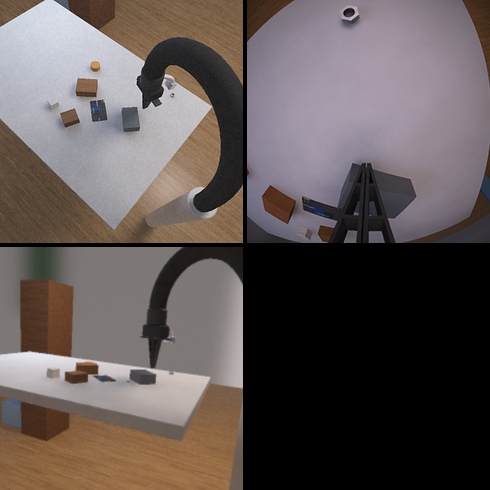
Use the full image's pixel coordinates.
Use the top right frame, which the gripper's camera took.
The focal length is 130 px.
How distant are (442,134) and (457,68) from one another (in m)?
0.075

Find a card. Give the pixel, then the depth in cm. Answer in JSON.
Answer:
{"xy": [321, 209], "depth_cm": 18.2}

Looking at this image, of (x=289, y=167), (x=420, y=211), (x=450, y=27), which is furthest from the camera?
(x=420, y=211)

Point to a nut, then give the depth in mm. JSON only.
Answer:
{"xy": [347, 11], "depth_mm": 88}

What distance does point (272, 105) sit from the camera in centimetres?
12.3

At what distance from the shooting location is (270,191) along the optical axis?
162 mm

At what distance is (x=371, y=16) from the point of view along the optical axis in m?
0.092

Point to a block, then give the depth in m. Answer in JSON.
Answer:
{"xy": [389, 190], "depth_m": 0.121}

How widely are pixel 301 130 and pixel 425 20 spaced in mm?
176

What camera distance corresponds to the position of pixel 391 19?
0.305 feet

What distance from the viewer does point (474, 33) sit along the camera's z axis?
0.088 meters

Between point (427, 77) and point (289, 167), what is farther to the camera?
point (289, 167)

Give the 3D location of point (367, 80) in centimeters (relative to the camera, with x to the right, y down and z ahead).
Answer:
(-0.1, -3.7, 11.4)

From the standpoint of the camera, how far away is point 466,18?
0.083 meters

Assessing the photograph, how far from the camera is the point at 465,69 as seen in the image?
10.5cm

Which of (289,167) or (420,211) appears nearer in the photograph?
(289,167)

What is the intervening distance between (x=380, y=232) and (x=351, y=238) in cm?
9.2

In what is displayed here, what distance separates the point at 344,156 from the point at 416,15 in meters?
0.170

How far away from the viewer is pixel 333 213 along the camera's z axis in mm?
185

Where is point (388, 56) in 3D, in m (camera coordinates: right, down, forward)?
(0.018, -0.059, 0.106)
